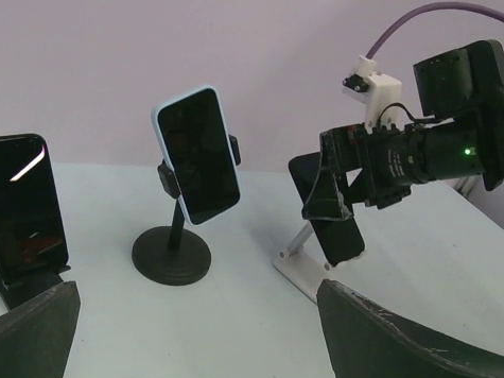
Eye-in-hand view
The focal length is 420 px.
Input: With 10 centimetres more along my pointing direction, would I still be short of the black phone stand at (15, 293)?
Output: Yes
Input: Where does the black phone stand at (15, 293) sit laterally compared with the fingertips in cm? Round it.
Output: Left: 21 centimetres
